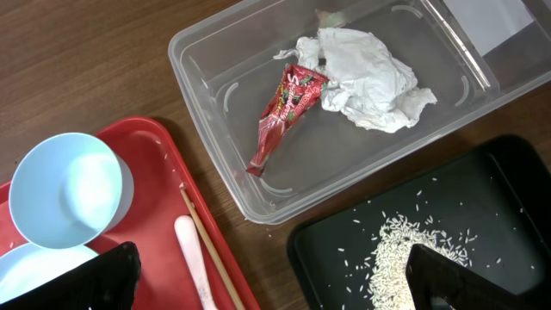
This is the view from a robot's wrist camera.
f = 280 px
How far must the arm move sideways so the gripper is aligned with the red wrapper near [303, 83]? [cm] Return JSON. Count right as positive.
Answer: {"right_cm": 3.3}
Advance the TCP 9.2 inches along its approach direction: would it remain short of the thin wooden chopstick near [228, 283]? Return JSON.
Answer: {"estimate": false}
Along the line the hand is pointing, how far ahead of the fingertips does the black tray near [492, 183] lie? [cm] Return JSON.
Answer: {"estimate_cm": 19.9}
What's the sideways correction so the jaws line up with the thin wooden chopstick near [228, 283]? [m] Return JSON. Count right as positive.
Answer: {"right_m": -0.048}
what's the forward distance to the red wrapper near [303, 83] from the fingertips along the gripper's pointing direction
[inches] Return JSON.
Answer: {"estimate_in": 9.8}
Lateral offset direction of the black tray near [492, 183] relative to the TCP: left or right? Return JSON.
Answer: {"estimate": "right"}
